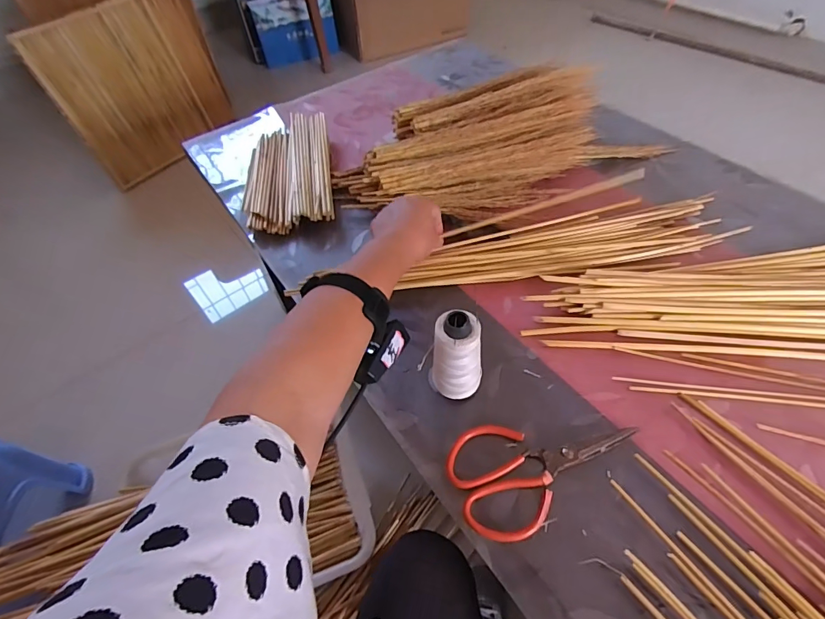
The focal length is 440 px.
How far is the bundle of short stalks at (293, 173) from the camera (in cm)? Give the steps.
Edges: (290, 115), (290, 230)
Real span parallel to the image plane ≈ 19.3 cm
Span in pixels = 230 - 115 = 115 px
Depth = focal length · real span / span in pixels = 440 · 19.3 / 115 = 73.8 cm
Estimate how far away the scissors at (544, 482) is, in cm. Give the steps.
Edges: (461, 434), (631, 436)
Real span parallel to the image plane ≈ 16.6 cm
Span in pixels = √((631 - 461)² + (436 - 434)²) = 170 px
Depth = focal length · real span / span in pixels = 440 · 16.6 / 170 = 43.0 cm
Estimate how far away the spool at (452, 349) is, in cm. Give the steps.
Edges: (455, 309), (455, 400)
Real span parallel to the image plane ≈ 9.1 cm
Span in pixels = 400 - 309 = 91 px
Depth = focal length · real span / span in pixels = 440 · 9.1 / 91 = 44.0 cm
